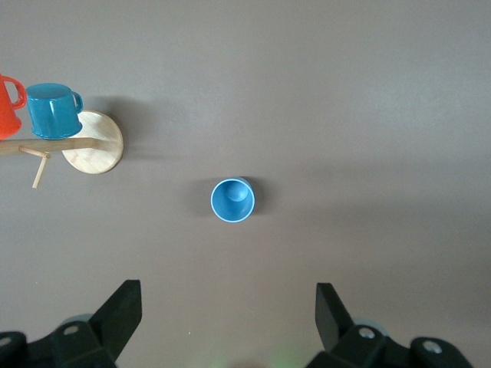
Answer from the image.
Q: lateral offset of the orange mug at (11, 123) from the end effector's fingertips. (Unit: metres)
0.287 m to the left
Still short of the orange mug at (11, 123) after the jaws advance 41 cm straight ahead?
no
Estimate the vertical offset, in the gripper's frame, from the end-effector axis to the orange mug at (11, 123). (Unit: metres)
0.124 m up
